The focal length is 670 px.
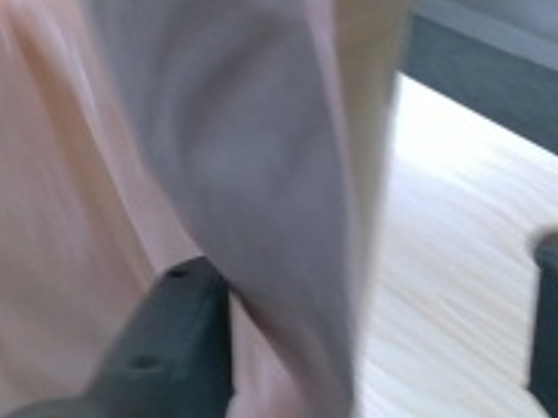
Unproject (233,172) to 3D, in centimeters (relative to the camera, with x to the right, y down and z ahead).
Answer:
(-0.6, -0.5, 8.7)

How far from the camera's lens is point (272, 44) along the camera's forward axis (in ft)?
0.27

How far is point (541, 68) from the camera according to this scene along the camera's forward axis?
5.658 feet

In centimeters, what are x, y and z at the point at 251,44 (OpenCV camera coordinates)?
(-0.3, -1.9, 8.1)

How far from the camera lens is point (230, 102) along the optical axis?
8.4 centimetres

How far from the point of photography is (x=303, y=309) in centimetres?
9.8

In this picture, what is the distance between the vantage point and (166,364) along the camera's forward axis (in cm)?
7.5

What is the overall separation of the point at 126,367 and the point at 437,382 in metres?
0.35

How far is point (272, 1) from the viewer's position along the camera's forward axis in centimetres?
7.9

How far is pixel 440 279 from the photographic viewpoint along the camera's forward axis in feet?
1.47

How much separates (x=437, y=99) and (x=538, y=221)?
0.16 meters

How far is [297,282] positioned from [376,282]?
36.3 cm

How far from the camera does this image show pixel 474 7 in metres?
1.96

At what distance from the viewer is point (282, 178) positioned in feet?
0.28

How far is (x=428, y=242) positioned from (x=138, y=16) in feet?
1.35

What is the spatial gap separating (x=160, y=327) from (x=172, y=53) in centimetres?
3.4

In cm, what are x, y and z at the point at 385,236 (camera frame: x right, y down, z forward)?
(7.8, 2.0, 47.8)
